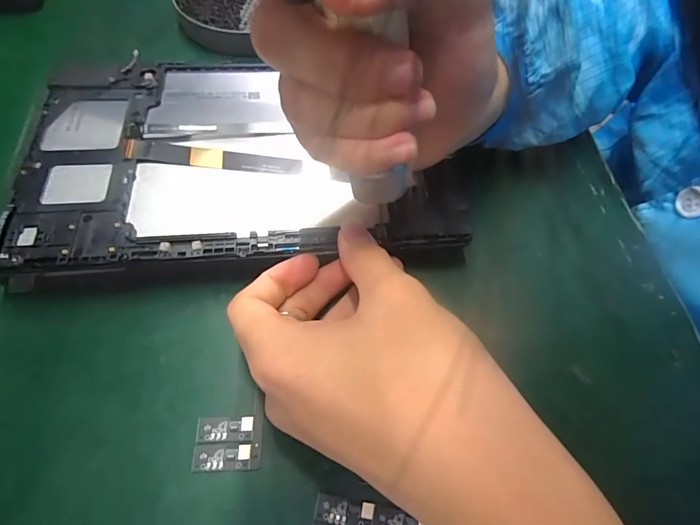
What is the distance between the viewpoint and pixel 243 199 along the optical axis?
23.6 cm

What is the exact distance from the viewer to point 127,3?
0.38 m

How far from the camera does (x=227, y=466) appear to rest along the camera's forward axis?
0.18 m

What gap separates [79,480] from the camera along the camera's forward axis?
0.17 metres

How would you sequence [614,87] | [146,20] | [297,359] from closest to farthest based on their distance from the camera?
1. [297,359]
2. [614,87]
3. [146,20]

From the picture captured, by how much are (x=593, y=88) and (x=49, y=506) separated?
35.0 centimetres

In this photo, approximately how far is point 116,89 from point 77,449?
208mm

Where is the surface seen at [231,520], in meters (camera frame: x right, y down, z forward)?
(-0.051, 0.111, 0.170)

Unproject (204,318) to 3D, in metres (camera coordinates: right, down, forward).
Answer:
(-0.077, 0.030, 0.214)

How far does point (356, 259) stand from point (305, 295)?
0.04m

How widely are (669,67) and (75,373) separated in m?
0.41

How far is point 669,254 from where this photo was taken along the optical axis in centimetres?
25.6

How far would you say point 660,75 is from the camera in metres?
0.28

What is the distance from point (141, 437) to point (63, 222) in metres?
0.12

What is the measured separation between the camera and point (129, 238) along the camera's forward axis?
20.6cm

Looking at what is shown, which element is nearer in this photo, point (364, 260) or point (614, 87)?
point (364, 260)

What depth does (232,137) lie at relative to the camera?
0.25 m

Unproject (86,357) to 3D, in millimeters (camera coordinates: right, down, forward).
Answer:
(-130, 47, 200)

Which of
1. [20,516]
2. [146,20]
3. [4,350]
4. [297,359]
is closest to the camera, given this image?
[297,359]

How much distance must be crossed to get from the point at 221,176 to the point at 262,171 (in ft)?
0.08

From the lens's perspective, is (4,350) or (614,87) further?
(614,87)

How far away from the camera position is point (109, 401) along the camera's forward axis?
19.1 centimetres

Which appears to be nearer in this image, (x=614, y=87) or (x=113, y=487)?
(x=113, y=487)
